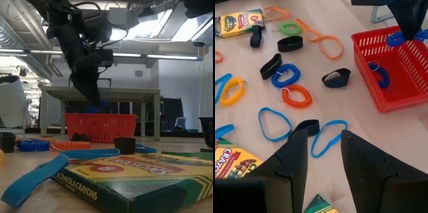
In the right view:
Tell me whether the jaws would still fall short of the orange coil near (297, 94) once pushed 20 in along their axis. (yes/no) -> no
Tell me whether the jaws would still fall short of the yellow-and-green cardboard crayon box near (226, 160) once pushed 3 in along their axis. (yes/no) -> yes
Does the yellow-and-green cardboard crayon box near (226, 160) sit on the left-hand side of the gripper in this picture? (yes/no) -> yes
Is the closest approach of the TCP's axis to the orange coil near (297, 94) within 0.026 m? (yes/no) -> no
